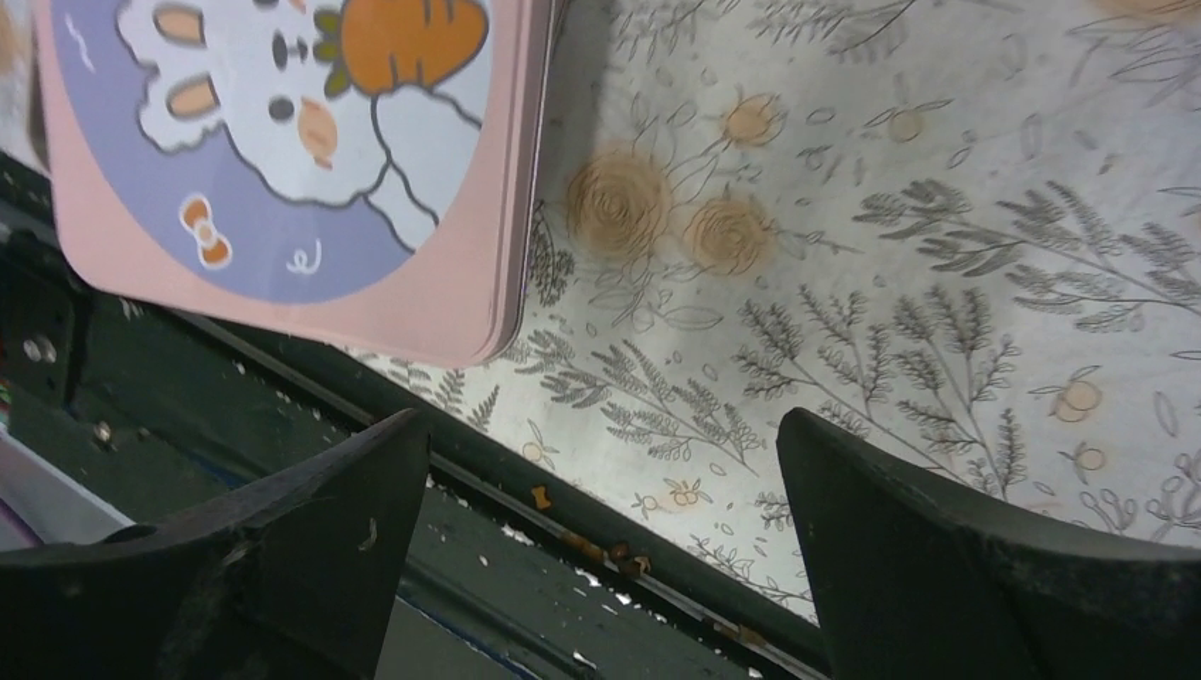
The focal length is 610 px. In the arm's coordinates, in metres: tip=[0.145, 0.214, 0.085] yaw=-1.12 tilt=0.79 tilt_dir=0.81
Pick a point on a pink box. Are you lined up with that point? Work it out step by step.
Pink box: at (293, 138)
Where the gripper would land if it went straight down: (679, 364)
Error right in the image ≈ -0.109 m
Error up in the image ≈ 0.077 m
Image right, in the arm's axes = (cos(yaw), sin(yaw)) = (cos(-1.12), sin(-1.12)) = (0.436, -0.900)
Image up, in the arm's axes = (-sin(yaw), cos(yaw)) = (0.900, 0.436)
Move = error right * image right + error up * image up = -0.109 * (0.436, -0.900) + 0.077 * (0.900, 0.436) = (0.022, 0.132) m
Target = tip + move = (0.145, 0.214) + (0.022, 0.132) = (0.167, 0.346) m
Distance to move = sqrt(0.022^2 + 0.132^2) = 0.134 m
Lined up (within 0.02 m)? 0.134 >= 0.02, so no
